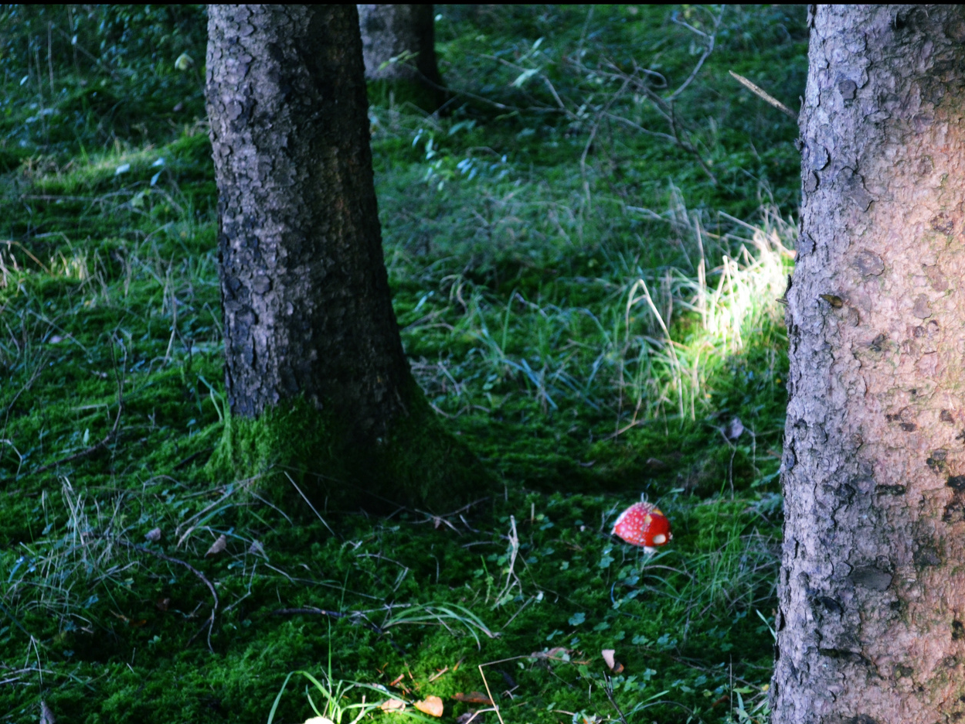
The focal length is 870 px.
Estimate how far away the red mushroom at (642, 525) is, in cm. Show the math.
Opposite edges: (612, 528), (670, 528)
Actual size: about 21.8 cm
Size in pixels = 670 - 612 = 58 px
Distance = focal length * actual size / size in pixels = 870 * 21.8 / 58 = 327.0 cm
